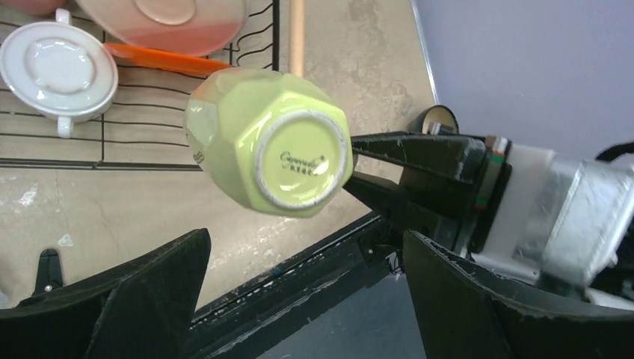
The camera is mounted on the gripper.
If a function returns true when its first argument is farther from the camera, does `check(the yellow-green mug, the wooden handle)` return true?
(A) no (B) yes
A
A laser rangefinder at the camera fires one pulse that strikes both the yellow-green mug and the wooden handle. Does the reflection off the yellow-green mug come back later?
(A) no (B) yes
A
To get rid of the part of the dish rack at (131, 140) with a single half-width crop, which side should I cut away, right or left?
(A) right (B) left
B
